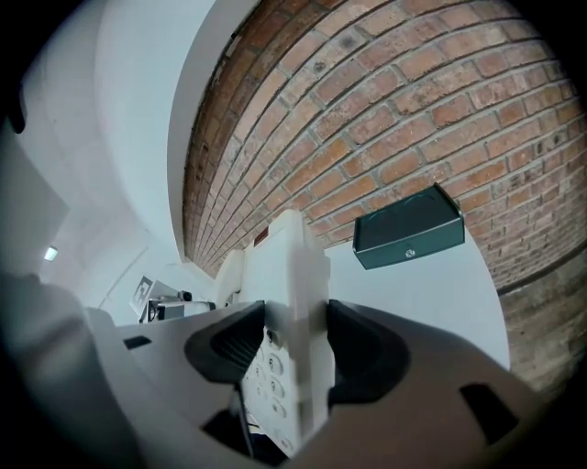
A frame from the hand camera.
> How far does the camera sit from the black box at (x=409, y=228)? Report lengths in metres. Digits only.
0.243
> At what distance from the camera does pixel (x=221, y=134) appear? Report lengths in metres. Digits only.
0.385
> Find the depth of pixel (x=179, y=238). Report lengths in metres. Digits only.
1.203
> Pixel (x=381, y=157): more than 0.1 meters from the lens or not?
yes
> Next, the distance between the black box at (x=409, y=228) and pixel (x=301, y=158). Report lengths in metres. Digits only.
0.319
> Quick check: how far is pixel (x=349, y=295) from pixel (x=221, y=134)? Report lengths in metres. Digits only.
0.639
